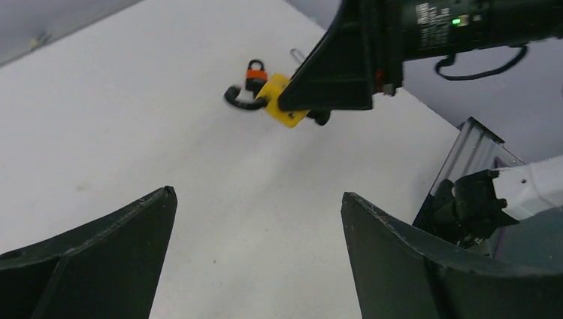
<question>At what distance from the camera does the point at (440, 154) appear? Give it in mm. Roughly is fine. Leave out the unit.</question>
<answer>696</answer>
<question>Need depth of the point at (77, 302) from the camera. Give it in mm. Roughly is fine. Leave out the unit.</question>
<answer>74</answer>
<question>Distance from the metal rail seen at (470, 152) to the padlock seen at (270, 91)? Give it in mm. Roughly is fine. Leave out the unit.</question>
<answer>608</answer>
